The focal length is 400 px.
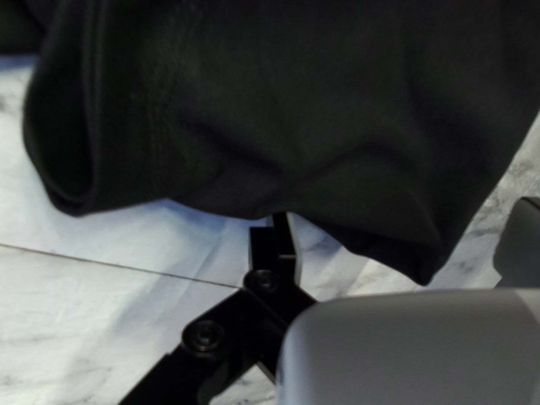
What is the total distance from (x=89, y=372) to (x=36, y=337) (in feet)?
0.109

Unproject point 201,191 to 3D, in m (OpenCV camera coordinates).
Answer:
(-0.022, -0.004, 0.127)

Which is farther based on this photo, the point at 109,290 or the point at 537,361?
the point at 109,290

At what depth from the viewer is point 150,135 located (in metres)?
0.105

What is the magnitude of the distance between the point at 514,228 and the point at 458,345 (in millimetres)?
97

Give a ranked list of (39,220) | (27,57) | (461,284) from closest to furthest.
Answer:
(27,57), (39,220), (461,284)

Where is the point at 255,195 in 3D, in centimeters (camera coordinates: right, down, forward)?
(-0.5, -0.2, 13.4)

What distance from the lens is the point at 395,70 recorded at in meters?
0.148

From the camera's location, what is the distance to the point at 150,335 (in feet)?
0.550

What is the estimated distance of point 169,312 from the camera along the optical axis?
168mm

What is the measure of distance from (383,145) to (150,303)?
0.113 meters

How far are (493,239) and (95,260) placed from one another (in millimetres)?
330

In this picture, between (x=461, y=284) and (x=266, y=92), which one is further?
(x=461, y=284)

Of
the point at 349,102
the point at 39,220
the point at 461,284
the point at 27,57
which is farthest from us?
the point at 461,284

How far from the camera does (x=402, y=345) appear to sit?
69 millimetres

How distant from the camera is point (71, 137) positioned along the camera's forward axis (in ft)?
0.334

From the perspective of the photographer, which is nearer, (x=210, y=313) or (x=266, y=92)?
(x=210, y=313)

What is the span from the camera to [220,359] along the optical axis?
0.090 meters

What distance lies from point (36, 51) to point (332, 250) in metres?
0.167

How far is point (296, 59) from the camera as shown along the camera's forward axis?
0.125 m

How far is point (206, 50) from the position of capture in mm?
106

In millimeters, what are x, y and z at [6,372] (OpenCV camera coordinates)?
(-95, 61, 134)

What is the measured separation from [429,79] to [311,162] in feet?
0.194
